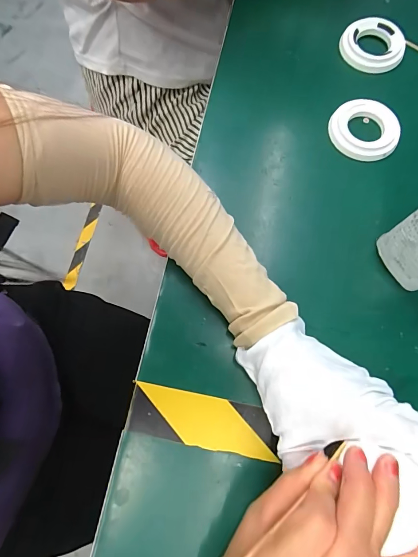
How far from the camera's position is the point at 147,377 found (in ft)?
0.957

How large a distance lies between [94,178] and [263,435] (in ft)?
0.784

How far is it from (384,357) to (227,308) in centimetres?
14.5

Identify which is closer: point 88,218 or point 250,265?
point 250,265

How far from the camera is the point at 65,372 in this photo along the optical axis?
493mm

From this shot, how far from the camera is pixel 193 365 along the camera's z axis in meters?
0.294

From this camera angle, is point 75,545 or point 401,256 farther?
point 75,545

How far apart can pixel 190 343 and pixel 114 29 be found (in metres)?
0.459

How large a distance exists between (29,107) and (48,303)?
13.61 inches

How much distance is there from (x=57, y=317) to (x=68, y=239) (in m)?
0.761

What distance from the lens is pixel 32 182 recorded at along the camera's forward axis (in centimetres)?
21.5

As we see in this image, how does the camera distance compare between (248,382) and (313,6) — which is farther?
(313,6)

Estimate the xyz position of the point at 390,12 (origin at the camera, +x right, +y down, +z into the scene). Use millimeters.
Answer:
(239, -352, 420)

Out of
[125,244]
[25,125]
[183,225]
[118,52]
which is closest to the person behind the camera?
[25,125]

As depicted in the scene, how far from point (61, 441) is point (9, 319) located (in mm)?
176

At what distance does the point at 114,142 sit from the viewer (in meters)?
0.253

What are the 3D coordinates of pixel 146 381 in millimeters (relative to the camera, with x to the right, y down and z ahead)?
(-52, 86, 290)

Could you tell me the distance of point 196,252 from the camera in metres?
0.265

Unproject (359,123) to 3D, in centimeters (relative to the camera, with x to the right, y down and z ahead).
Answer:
(16.6, -17.1, 35.8)

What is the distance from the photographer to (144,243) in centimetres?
113.8

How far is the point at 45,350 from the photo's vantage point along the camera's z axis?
1.368 feet

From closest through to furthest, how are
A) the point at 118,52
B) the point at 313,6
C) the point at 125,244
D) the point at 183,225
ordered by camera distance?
the point at 183,225 → the point at 313,6 → the point at 118,52 → the point at 125,244

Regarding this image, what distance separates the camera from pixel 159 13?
446 millimetres
